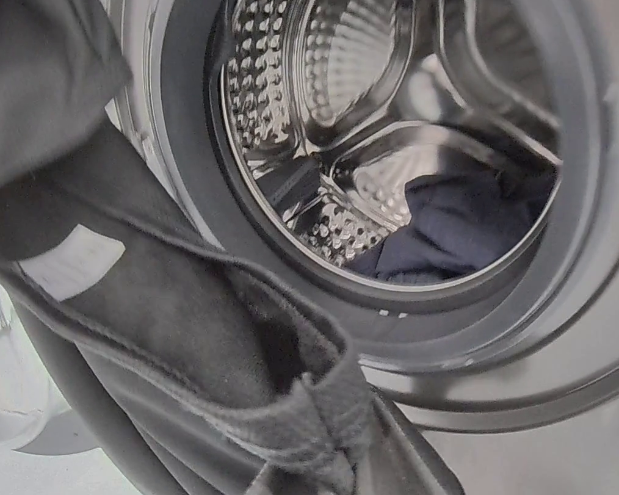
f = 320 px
How far off is pixel (214, 144) from whoever took this picture?
30.5 cm.
Report the depth value at pixel (438, 76).
33.3 cm.
In this picture, how far from the camera is pixel (593, 242)?
10.1 cm.
What's the z-distance of pixel (281, 83) from the camera?
47.5 cm.
Can you tell how far pixel (328, 46) is from the camera?
42.3 cm.
Distance from pixel (608, 167) to pixel (593, 242)?
3.3 cm.
